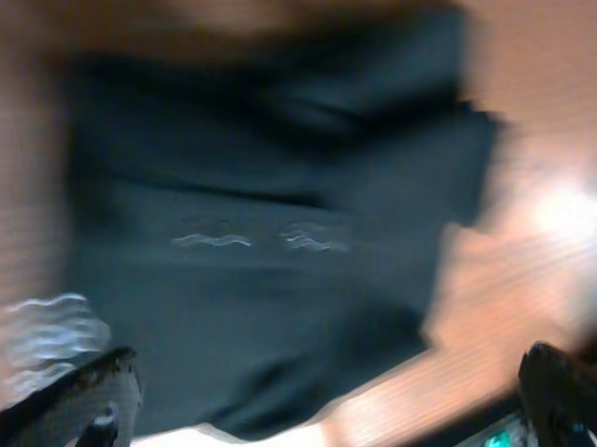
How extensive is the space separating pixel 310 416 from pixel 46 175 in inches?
8.27

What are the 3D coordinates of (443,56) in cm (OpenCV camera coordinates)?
(8.0, -9.3, 21.7)

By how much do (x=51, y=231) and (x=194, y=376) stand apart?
0.105 meters

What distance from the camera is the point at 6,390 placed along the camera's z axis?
7.90 inches

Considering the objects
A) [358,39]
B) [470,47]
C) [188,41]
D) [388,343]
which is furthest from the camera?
[388,343]

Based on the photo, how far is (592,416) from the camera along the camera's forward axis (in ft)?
0.217

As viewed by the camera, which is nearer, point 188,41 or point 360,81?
point 188,41

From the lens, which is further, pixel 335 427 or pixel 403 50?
pixel 335 427

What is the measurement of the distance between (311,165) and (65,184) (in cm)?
11.0

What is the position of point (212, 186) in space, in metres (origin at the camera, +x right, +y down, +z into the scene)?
(-0.040, -0.017, 0.194)

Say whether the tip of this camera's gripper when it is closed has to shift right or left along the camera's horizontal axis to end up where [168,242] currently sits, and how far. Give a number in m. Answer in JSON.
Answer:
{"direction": "left", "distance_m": 0.068}

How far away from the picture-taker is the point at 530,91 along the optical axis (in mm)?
247

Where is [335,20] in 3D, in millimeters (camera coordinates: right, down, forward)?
(18, -98, 194)

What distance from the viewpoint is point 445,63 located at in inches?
8.63

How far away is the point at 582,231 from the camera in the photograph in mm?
310

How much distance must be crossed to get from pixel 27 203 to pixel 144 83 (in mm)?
70

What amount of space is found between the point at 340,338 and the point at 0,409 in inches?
7.02

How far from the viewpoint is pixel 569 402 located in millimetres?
73

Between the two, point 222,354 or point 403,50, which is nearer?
point 403,50

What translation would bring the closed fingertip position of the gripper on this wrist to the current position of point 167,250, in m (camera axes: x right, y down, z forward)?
(-0.069, -0.021, 0.104)

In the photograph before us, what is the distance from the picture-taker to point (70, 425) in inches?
2.92

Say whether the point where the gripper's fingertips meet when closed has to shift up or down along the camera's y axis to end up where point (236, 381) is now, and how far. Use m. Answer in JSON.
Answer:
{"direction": "down", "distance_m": 0.059}

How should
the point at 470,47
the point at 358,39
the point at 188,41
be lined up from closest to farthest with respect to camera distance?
the point at 188,41
the point at 358,39
the point at 470,47

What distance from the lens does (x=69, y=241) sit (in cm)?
18.7

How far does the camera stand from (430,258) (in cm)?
26.4

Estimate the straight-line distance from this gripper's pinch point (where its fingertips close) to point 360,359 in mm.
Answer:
188

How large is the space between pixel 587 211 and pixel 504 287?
0.311 feet
